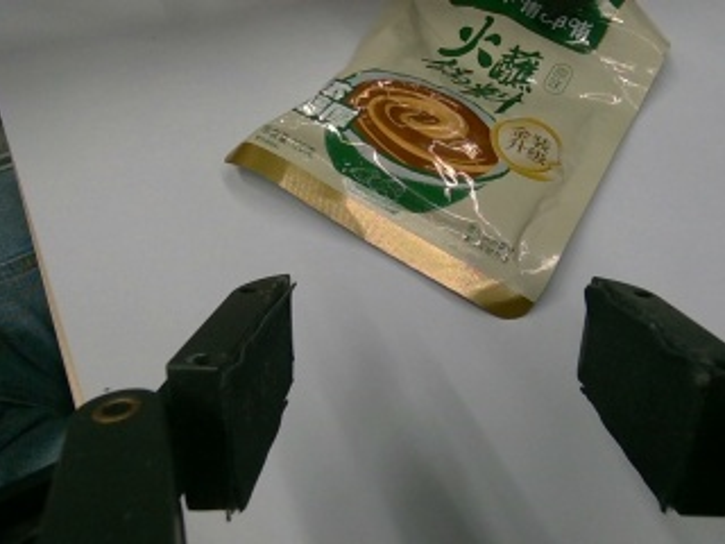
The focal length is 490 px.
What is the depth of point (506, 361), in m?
0.150
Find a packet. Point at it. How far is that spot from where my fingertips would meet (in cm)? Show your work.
Where the fingertips would meet: pixel (427, 300), depth ≈ 11.2 cm
Packet: pixel (445, 148), depth ≈ 17.2 cm
Ahead = object depth - fingertip depth = 17.2 - 11.2 = 6.0 cm
Right of the fingertips ≈ 1.1 cm
Down from the fingertips ≈ -4.9 cm
Total distance = √(ahead² + right² + down²) = √(6.0² + 1.1² + (-4.9)²) = 7.8 cm
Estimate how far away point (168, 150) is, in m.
0.203
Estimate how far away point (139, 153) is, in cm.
20.3
